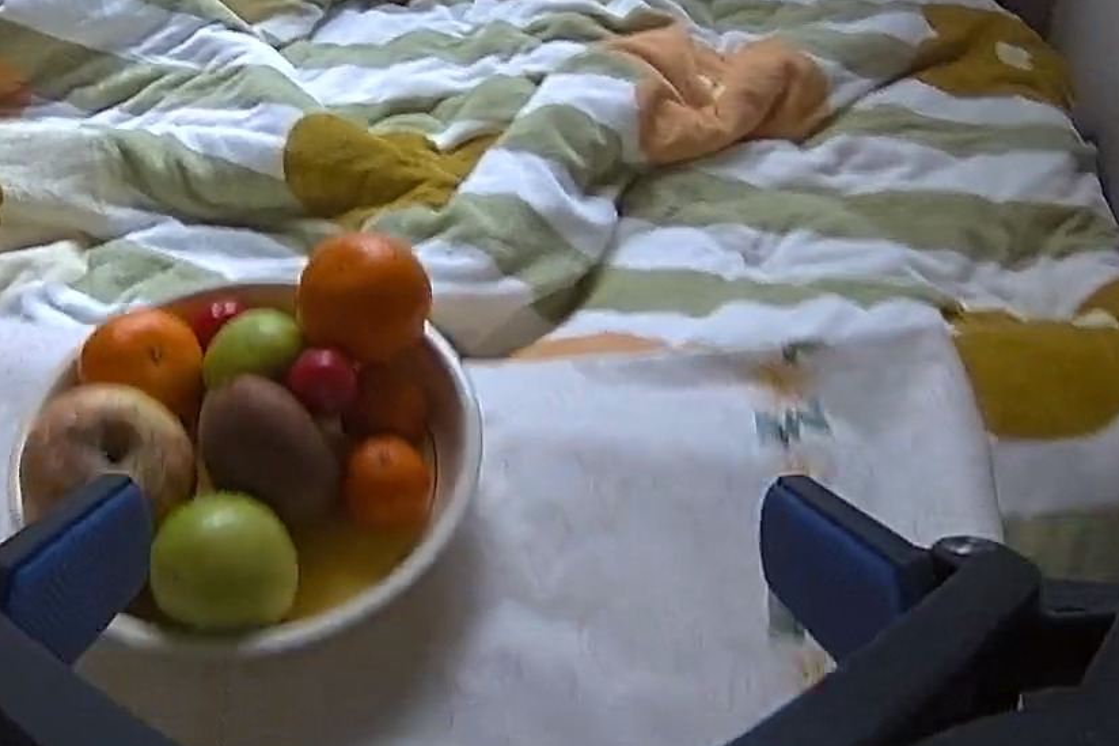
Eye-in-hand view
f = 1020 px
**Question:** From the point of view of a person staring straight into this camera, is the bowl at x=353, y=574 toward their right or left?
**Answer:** right

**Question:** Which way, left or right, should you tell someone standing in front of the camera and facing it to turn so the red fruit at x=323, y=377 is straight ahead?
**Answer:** right

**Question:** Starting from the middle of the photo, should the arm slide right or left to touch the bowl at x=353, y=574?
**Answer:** left

